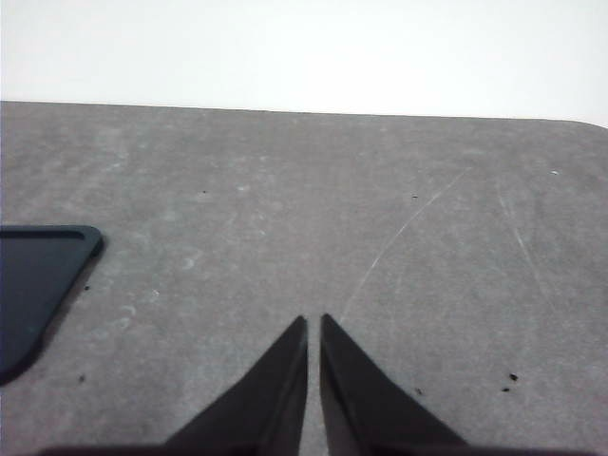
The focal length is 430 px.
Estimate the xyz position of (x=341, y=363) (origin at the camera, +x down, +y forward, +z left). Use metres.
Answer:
(0.029, 0.092, -0.006)

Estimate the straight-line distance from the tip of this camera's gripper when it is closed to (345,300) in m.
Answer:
0.20

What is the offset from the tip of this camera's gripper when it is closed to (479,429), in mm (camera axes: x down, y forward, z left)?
(83, 115, -92)

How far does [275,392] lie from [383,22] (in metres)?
0.67

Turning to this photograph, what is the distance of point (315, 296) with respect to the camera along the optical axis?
1.067 ft

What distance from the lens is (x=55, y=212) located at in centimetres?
40.8

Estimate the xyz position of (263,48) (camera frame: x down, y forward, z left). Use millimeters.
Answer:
(-275, 665, 74)

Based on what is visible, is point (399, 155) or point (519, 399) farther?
point (399, 155)

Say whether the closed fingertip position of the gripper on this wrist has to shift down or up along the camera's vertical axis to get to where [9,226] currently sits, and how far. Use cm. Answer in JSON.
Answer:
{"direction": "up", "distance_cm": 3.0}

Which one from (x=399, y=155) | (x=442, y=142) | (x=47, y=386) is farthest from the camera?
(x=442, y=142)

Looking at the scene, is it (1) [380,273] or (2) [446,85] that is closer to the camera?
(1) [380,273]

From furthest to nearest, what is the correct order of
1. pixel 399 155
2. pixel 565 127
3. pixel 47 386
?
pixel 565 127 → pixel 399 155 → pixel 47 386

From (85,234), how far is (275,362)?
0.33 m

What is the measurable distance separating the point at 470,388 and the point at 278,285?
0.497ft

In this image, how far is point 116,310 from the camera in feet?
0.99

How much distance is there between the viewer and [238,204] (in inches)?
17.31

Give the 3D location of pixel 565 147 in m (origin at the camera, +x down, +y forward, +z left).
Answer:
(-0.116, 0.633, -0.373)

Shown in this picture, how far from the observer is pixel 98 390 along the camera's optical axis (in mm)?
247

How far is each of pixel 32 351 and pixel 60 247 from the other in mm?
117

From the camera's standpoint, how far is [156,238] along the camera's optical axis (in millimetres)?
379

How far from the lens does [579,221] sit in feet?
1.46

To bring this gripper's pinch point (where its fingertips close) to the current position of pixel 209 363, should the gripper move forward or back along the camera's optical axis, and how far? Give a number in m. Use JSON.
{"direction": "forward", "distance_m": 0.144}

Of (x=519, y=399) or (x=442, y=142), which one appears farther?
(x=442, y=142)

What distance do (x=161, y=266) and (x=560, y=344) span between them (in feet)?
0.99

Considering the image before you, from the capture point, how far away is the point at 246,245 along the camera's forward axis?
0.38 meters

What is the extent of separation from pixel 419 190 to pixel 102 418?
0.38 metres

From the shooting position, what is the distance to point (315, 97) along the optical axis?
70.4cm
